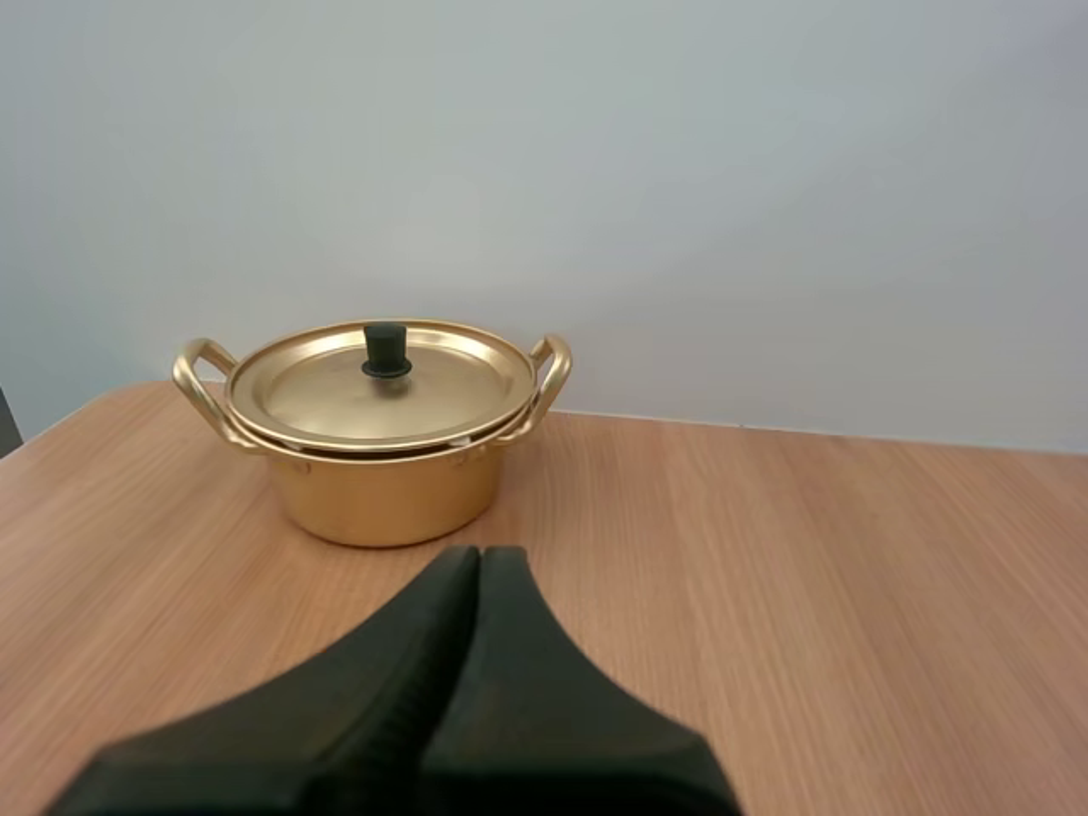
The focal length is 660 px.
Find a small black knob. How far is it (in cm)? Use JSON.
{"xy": [385, 349], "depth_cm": 35.2}
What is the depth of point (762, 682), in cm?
29.1
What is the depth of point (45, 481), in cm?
38.5
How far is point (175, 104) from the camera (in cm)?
42.0
